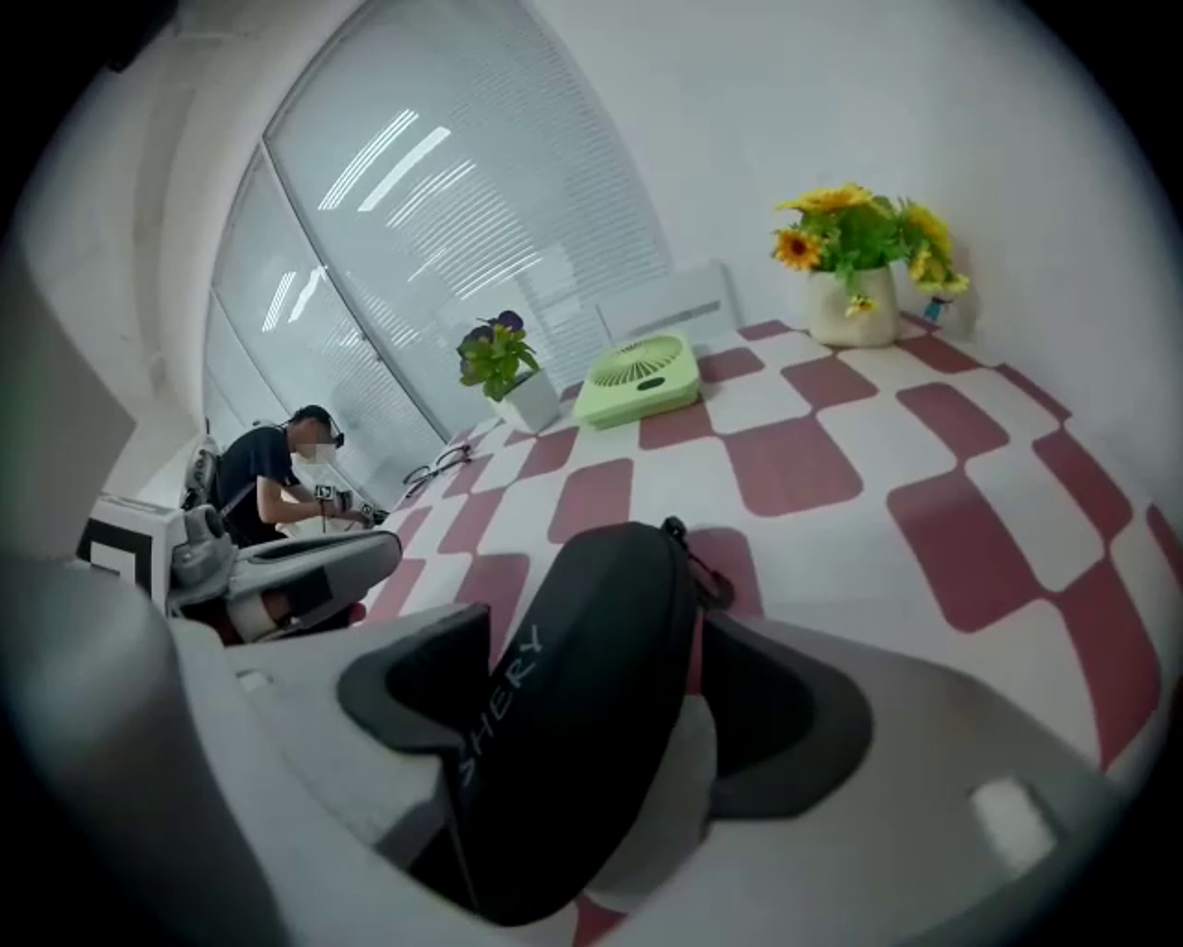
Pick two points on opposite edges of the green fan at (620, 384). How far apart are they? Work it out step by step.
Physical span ≈ 12.7 cm
Edge pixels: (579, 396), (695, 363)
Span in pixels = √((695 − 579)² + (396 − 363)²) = 121 px
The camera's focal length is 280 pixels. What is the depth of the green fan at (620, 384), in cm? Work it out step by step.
Depth = focal length × physical span ÷ span in pixels = 280 × 12.7 ÷ 121 = 29.4 cm
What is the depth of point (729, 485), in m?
0.165
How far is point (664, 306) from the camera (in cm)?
67.0
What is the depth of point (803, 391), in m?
0.197
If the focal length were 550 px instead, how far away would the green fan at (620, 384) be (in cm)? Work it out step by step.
Depth = focal length × physical span ÷ span in pixels = 550 × 12.7 ÷ 121 = 57.7 cm
